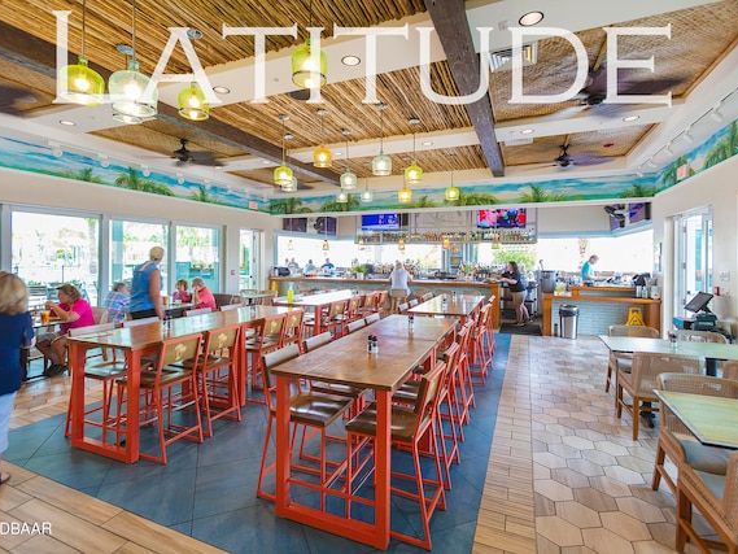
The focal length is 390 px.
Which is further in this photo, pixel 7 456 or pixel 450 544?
pixel 7 456

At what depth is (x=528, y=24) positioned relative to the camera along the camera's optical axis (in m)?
2.94

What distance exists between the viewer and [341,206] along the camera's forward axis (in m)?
10.3

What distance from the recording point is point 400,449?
309 centimetres

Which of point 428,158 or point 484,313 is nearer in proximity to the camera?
point 484,313

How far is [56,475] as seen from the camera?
264 centimetres

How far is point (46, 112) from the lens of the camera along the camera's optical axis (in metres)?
4.96

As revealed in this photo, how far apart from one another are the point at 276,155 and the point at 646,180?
7.01 m

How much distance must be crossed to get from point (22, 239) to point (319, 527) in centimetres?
653

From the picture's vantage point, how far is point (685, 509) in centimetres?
206

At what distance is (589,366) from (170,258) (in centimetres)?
789

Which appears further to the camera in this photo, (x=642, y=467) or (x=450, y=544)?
(x=642, y=467)

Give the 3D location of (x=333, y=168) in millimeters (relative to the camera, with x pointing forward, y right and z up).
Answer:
(8564, -772, 2386)

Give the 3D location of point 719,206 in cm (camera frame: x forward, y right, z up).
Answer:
(490, 430, 86)

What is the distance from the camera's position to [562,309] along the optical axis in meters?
7.62

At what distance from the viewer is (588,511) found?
236 cm

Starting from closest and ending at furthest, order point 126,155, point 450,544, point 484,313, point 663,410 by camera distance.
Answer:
point 450,544
point 663,410
point 484,313
point 126,155

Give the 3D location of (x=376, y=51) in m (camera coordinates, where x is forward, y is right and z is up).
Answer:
(3.35, 0.06, 1.93)

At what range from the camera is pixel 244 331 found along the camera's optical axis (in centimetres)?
384

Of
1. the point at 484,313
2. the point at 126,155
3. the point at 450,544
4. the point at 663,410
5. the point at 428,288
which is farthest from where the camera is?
the point at 428,288

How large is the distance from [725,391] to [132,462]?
155 inches

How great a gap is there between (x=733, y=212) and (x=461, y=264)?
889 centimetres

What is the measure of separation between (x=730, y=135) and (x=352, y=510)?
5.78m
